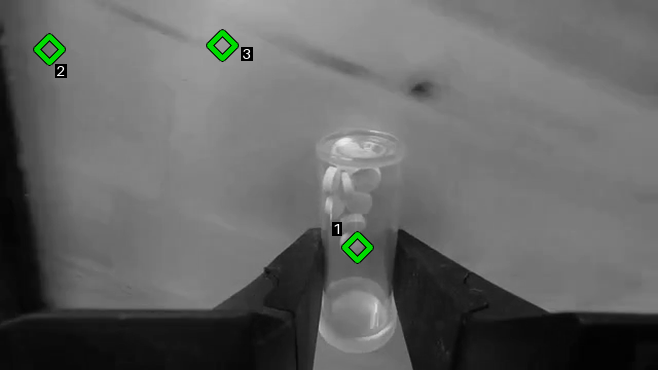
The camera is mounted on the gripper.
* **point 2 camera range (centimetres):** 9.2
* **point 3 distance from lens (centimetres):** 8.5
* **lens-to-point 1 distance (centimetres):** 8.7
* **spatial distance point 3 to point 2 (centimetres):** 5.2
